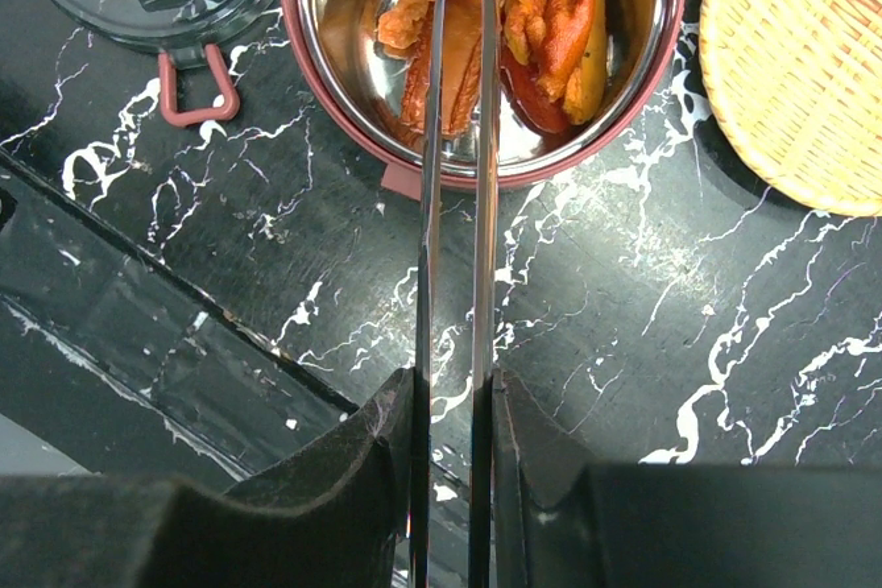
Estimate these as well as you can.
remaining TCP advance to the round woven orange-tan plate seen at (872,85)? Reply in plain English.
=> Measured along the approach axis, the fingertips are short of the round woven orange-tan plate seen at (872,85) by 7.5 inches.
Is the lid seen at (158,21) within a radius of 5 inches around the gripper fingertips? Reply YES or NO.
=> NO
how much to nudge the hand left or right for the round woven orange-tan plate seen at (872,85)
Reply in plain English.
=> The horizontal offset in the image from the tool tip to the round woven orange-tan plate seen at (872,85) is 8.2 inches to the right.
